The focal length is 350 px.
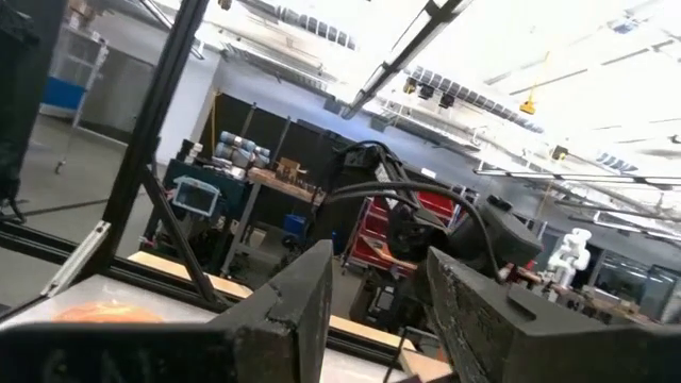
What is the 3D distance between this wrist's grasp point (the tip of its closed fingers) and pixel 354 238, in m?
3.861

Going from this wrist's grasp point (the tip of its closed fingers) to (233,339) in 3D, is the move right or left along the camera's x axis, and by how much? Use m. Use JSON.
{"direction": "left", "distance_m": 0.022}

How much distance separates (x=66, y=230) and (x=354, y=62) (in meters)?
3.459

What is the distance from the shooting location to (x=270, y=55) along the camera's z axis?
15.075 ft

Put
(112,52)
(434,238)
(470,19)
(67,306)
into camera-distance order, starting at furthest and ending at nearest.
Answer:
(112,52)
(470,19)
(67,306)
(434,238)

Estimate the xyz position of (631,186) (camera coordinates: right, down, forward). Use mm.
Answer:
(3759, -85, 4425)

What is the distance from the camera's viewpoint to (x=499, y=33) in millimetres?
3186

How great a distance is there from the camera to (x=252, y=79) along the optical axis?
4.814m

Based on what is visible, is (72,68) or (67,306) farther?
(72,68)

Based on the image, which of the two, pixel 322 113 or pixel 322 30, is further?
pixel 322 113

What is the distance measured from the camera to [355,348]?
2.412 ft

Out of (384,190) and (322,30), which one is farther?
(322,30)

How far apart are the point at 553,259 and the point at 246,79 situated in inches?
169.19

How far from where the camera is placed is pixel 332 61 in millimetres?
4523

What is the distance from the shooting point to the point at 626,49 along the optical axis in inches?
109.65

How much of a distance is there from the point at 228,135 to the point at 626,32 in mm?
3195

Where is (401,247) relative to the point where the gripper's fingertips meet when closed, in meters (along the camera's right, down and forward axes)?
(0.059, 0.044, 0.292)

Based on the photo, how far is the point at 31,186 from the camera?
3165mm

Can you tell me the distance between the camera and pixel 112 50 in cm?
430.9

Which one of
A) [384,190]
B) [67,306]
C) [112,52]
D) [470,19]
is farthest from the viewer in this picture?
[112,52]

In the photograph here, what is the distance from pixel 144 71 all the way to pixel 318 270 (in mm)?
5243

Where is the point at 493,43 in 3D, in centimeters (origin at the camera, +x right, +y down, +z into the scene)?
(147.9, -146.7, 334.3)

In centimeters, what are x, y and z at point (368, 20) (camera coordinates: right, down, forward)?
(28.5, -182.2, 362.4)

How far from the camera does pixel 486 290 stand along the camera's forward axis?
0.072 metres

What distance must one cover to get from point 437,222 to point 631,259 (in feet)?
18.101

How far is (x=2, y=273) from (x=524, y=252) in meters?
2.752

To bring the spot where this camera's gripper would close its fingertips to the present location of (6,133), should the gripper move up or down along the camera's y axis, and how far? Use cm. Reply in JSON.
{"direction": "up", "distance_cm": 43.7}
